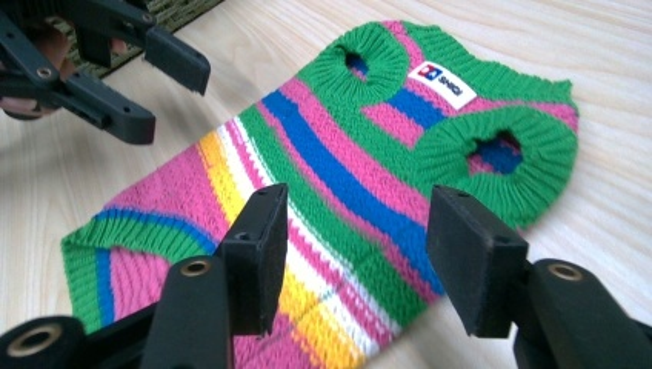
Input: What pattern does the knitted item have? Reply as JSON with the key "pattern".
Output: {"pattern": "stripes"}
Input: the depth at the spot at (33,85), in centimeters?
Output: 15.3 cm.
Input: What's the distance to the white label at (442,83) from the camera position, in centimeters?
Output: 17.8 cm.
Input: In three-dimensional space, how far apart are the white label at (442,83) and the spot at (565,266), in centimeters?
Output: 13.3 cm.
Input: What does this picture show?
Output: It shows a small, multicolored knitted garment lying on a pale wooden surface between black grippers.
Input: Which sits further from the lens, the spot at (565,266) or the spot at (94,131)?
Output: The spot at (94,131).
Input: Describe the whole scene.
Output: A colorful knitted garment, which looks like a small pet sweater, lies on a light wood-grain surface. Black gripper jaws reach in from the bottom of the view, and another black gripper, with a hand partly visible behind it, is at the upper left.
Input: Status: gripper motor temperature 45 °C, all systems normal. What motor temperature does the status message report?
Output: 45 °C
